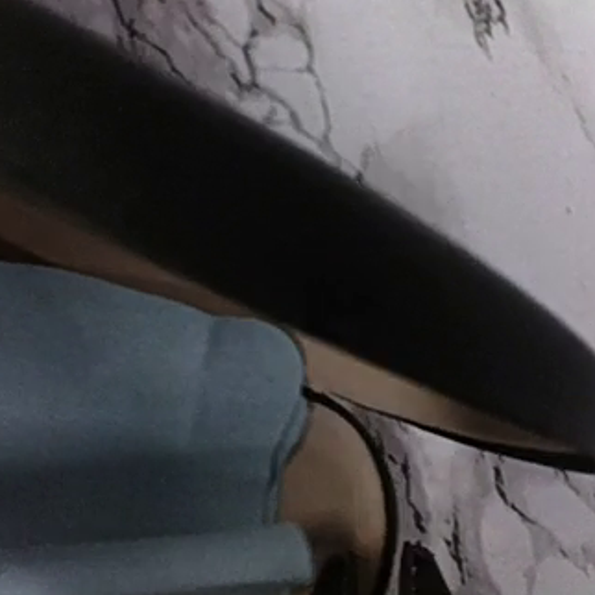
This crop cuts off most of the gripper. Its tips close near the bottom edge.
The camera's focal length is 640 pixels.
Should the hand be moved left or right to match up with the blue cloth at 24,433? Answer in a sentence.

It's left for the blue cloth at 24,433.

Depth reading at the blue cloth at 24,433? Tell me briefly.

About 8.1 centimetres from the camera.

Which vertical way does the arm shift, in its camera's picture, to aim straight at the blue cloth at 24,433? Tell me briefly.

Up from the camera's view.

